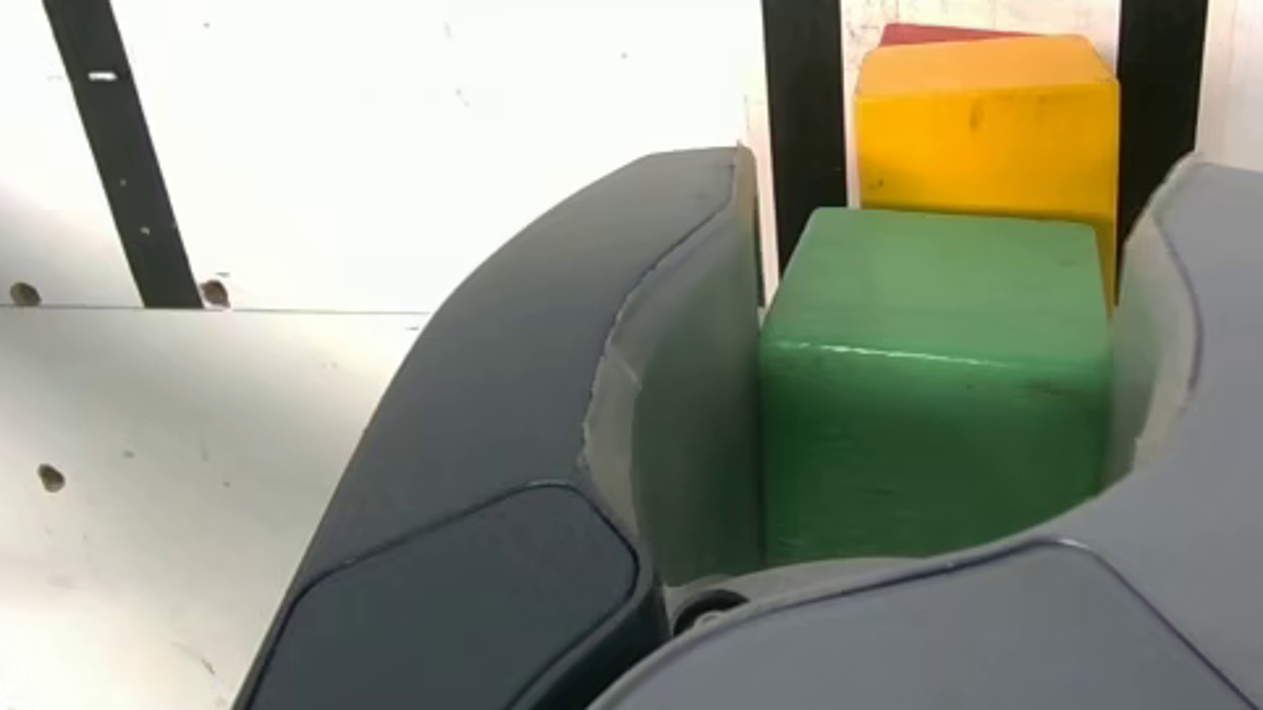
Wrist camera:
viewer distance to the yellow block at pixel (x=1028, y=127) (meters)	0.158
